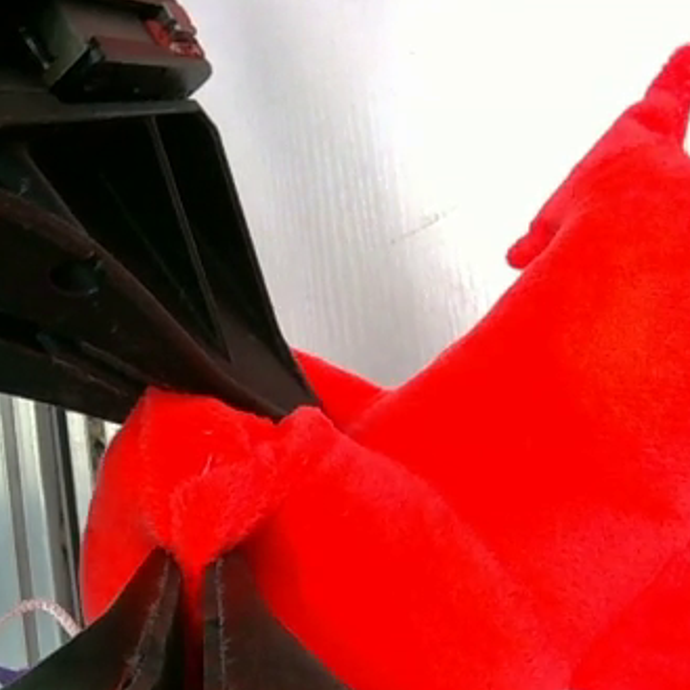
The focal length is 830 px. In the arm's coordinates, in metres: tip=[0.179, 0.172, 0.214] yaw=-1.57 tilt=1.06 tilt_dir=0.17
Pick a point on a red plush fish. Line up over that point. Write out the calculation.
Red plush fish: pixel (496, 531)
Where the gripper would land: (351, 575)
Gap right in the image ≈ 0.052 m
Gap up in the image ≈ 0.006 m
Image right, in the arm's axes = (cos(yaw), sin(yaw)) = (cos(-1.57), sin(-1.57)) = (0.001, -1.000)
Image up, in the arm's axes = (-sin(yaw), cos(yaw)) = (1.000, 0.001)
Move = gap right × image right + gap up × image up = 0.052 × (0.001, -1.000) + 0.006 × (1.000, 0.001) = (0.006, -0.052) m
Goal = tip + move = (0.179, 0.172) + (0.006, -0.052) = (0.185, 0.120) m
Length of the move = √(0.006² + (-0.052)²) = 0.052 m
Lined up already (within 0.02 m)? 0.052 ≥ 0.02, so no
